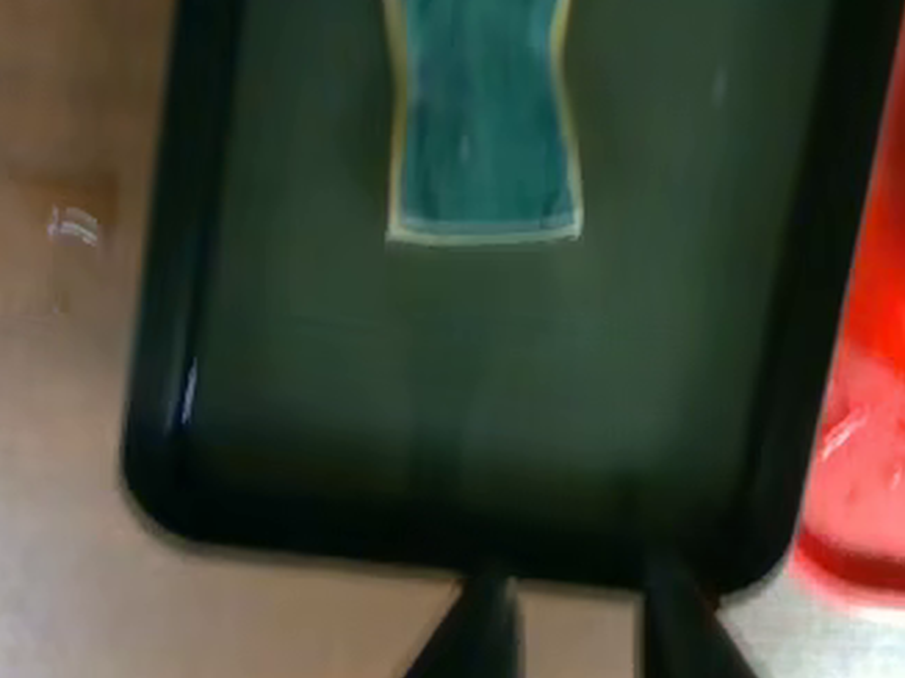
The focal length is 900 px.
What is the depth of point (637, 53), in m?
0.272
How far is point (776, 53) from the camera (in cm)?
27.8
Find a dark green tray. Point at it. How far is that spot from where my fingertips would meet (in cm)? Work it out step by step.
Where the fingertips would meet: pixel (575, 599), depth ≈ 9.5 cm
Dark green tray: pixel (518, 408), depth ≈ 28.3 cm
Ahead = object depth - fingertip depth = 28.3 - 9.5 = 18.8 cm
Right of the fingertips ≈ -2.0 cm
Down from the fingertips ≈ 0.6 cm
Distance = √(ahead² + right² + down²) = √(18.8² + (-2.0)² + 0.6²) = 18.9 cm
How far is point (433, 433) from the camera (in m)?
0.280
